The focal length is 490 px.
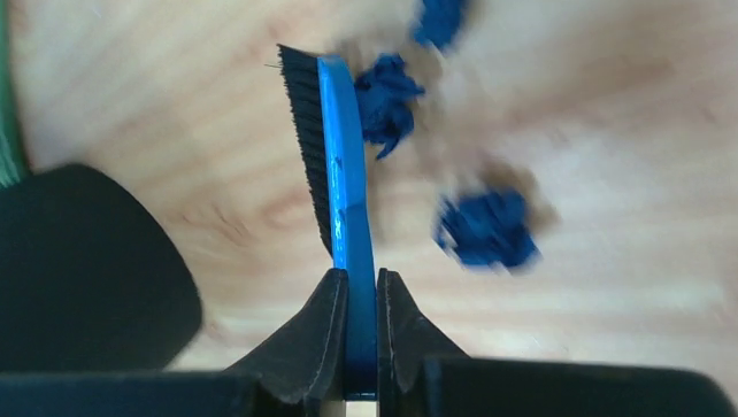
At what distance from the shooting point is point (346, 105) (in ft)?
0.525

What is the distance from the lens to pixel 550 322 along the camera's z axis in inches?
8.49

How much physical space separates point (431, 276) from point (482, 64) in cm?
10.6

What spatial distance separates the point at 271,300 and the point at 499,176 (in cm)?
19.3

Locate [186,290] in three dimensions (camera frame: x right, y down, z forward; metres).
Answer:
(-0.141, 0.063, 0.378)

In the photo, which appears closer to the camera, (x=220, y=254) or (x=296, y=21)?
(x=296, y=21)

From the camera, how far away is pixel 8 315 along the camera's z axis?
296mm

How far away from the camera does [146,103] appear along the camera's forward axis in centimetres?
29.2

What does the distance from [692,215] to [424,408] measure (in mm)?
167

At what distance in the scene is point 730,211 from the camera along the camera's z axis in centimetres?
15.6

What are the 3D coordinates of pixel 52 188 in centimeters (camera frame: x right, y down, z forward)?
(-22.6, -1.4, 34.7)

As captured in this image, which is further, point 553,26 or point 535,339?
point 535,339

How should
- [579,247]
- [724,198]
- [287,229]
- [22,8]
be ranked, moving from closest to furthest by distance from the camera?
[724,198] → [579,247] → [287,229] → [22,8]

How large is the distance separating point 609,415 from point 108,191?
1.268ft

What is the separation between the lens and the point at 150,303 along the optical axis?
0.362 meters

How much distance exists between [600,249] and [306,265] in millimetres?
162

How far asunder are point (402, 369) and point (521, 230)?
4.92 inches

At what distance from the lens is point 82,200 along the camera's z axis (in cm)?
35.0

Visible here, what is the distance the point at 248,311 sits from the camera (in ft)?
1.157

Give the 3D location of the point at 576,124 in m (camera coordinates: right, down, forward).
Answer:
(0.070, -0.028, 0.168)

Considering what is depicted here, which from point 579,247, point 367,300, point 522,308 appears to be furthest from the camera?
point 522,308

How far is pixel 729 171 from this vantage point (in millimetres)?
151

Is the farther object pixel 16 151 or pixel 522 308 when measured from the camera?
pixel 16 151
